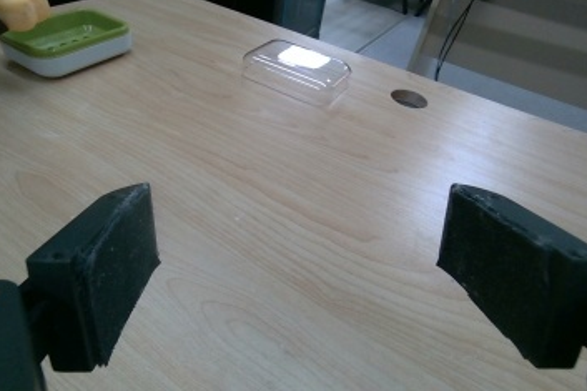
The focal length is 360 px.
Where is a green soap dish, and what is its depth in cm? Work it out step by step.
Location: (65, 49)
Opposite edges: (15, 61), (123, 22)
Apparent size = sqrt((123 - 15)^2 + (61 - 22)^2) = 115 px
True size: about 13.3 cm
Distance = focal length * true size / apparent size = 360 * 13.3 / 115 = 41.6 cm
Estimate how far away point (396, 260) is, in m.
0.283
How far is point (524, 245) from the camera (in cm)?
7.2
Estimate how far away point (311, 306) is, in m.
0.245
